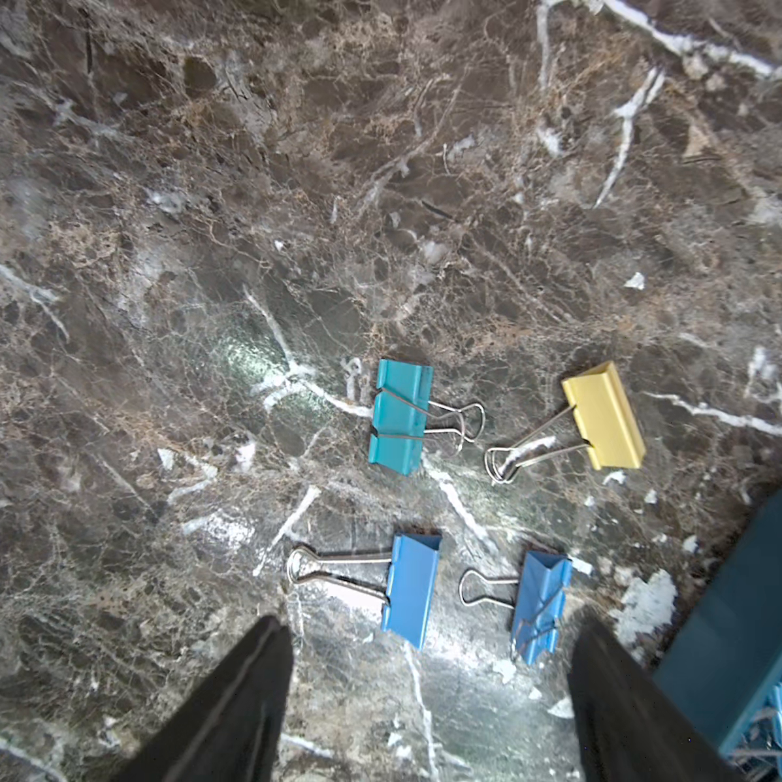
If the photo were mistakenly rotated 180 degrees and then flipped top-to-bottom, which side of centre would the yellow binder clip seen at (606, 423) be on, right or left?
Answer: Left.
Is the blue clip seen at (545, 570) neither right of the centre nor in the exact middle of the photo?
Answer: No.
